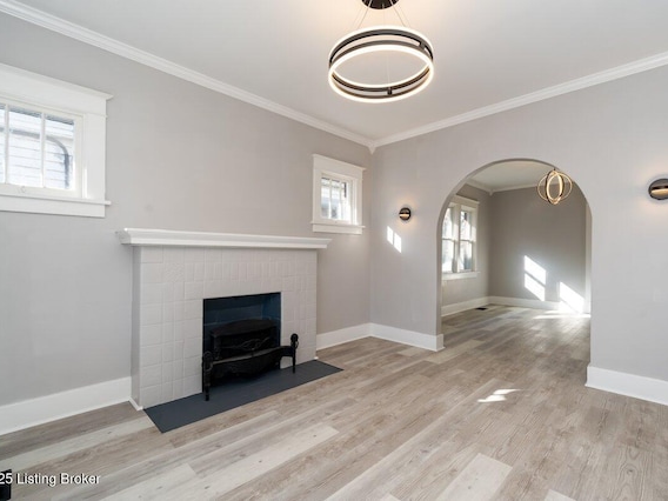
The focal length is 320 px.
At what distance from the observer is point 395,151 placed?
4.90 m

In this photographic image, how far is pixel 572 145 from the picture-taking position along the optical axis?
329 centimetres

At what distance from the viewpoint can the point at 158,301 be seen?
9.20ft

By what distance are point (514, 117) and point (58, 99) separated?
4.40 m

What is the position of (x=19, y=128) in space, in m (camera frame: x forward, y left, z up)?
(2.50, 2.35, 0.91)

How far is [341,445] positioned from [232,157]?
296 centimetres

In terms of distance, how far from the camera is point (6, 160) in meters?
2.43

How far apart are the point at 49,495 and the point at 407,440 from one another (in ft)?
6.87

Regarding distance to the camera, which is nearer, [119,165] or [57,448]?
[57,448]

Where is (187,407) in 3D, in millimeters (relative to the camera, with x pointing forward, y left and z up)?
(2749, 1219, -1315)

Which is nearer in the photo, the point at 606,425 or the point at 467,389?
the point at 606,425

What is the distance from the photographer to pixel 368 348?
4.40 meters

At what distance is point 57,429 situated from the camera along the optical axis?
243 cm

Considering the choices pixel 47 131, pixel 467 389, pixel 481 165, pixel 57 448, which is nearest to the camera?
pixel 57 448

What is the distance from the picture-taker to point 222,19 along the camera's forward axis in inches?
98.7

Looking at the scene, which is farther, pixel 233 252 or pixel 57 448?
pixel 233 252

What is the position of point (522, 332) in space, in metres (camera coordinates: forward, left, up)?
(5.35, -3.20, -1.38)

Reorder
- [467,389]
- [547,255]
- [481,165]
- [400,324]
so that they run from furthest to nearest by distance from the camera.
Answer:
[547,255] → [400,324] → [481,165] → [467,389]

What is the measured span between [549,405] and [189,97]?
4416mm

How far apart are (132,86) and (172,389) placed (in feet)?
8.89

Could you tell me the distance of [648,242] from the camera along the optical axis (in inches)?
113

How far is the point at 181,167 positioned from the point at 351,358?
285 centimetres

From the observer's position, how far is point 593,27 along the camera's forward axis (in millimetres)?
2448
